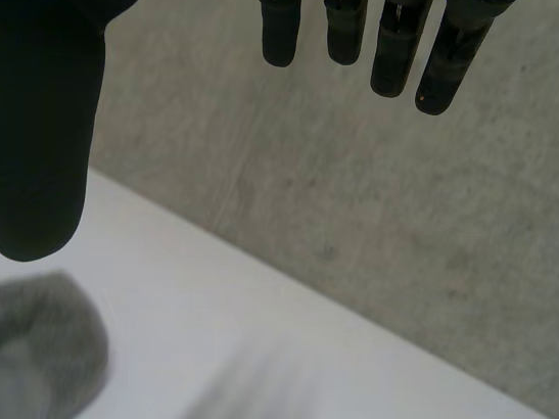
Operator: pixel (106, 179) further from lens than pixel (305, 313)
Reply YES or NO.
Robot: YES
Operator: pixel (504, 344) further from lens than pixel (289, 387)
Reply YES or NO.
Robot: YES
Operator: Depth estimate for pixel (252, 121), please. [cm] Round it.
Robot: 69
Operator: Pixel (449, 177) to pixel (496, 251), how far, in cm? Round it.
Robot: 13
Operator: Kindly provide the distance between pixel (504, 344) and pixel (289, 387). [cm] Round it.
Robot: 37
